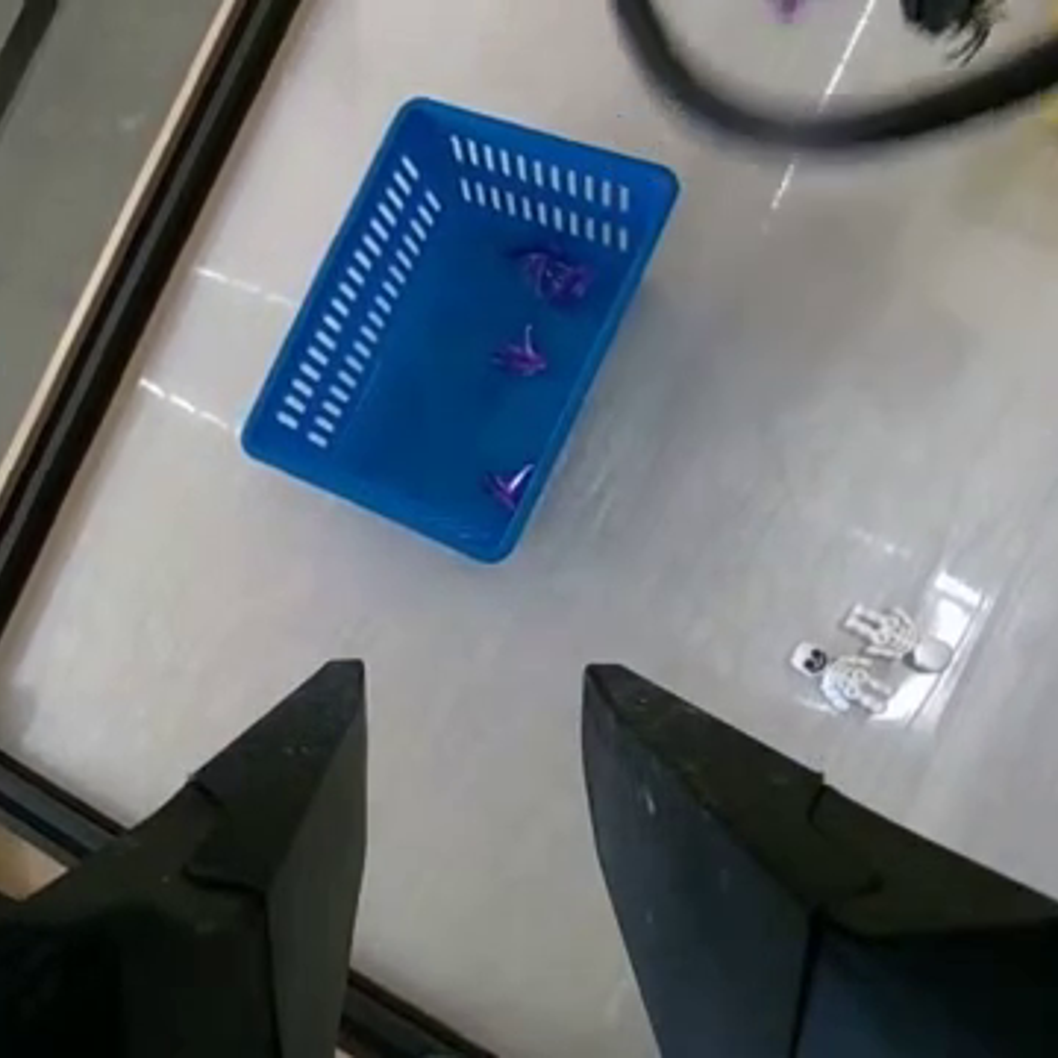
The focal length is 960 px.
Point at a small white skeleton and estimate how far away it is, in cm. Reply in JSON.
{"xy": [856, 689], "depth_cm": 33.7}
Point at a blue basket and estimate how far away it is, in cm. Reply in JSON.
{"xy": [398, 415], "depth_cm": 40.2}
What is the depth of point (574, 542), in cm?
37.7
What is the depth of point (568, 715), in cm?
36.7
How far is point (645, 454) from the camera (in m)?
0.374
